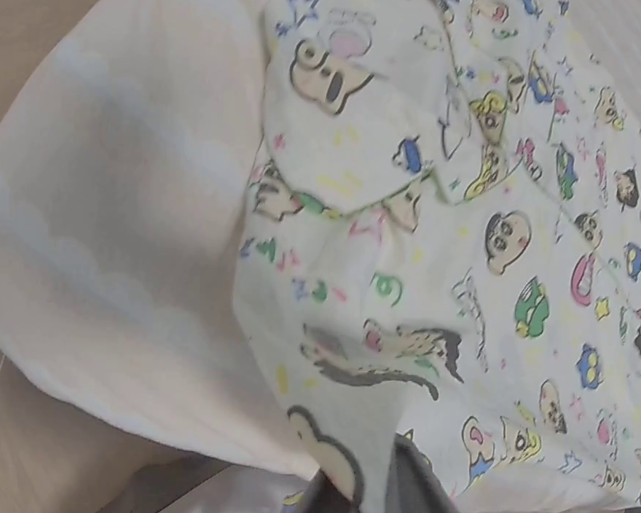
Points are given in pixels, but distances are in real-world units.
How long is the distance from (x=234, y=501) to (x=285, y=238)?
1.132 feet

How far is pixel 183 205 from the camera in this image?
179mm

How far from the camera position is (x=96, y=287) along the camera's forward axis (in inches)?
6.57

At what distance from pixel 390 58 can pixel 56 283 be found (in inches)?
9.00

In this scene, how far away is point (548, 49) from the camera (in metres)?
0.299

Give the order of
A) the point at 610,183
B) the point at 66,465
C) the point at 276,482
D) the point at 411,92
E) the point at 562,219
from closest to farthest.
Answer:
the point at 411,92
the point at 562,219
the point at 610,183
the point at 276,482
the point at 66,465

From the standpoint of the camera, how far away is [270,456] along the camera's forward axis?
0.713 ft

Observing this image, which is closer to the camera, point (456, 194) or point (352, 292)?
point (352, 292)

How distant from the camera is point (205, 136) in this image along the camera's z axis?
183mm

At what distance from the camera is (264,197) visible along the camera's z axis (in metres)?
0.188

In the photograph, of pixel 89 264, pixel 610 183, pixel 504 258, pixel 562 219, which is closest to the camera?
pixel 89 264

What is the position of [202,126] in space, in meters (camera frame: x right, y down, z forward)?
(-0.060, -0.065, 0.183)

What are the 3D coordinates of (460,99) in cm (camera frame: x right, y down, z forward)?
(9.9, -11.3, 24.6)

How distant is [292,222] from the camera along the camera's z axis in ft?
0.599

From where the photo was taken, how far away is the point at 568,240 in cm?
28.8

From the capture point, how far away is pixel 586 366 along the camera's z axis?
0.298m

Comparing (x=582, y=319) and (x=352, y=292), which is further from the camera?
(x=582, y=319)

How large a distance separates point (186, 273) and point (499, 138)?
0.744 ft

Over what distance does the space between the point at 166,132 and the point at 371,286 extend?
5.02 inches

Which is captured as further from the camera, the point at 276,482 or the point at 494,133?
the point at 276,482

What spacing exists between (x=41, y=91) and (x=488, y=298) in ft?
0.971

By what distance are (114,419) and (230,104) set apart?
0.601 feet

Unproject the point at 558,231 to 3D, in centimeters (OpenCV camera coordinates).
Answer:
(20.2, -2.0, 28.3)
